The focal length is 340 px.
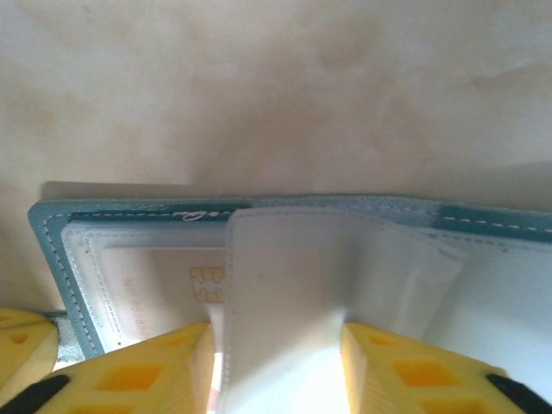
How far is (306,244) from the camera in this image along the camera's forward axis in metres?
0.084

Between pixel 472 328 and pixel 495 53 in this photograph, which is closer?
pixel 495 53

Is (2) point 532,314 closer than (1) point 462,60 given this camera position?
No

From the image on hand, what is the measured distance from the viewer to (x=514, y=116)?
68 millimetres

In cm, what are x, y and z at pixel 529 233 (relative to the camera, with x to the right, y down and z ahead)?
(5.9, 0.5, 7.8)

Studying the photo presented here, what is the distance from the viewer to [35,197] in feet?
0.296

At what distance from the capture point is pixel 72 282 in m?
0.098

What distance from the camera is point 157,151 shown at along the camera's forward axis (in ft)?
0.264

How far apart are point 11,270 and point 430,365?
4.72 inches

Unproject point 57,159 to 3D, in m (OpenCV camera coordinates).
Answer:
(-0.055, -0.013, 0.084)

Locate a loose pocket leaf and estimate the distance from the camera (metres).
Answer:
(302, 259), 0.086 metres

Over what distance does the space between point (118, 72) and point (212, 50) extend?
0.071 feet

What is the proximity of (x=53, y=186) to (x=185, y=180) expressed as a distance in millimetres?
36

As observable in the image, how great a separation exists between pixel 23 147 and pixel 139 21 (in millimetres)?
45

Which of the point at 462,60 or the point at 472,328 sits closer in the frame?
the point at 462,60

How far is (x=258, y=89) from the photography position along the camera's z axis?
7.1 cm

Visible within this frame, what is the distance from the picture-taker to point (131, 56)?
0.071 meters

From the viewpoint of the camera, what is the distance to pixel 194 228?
0.085 meters
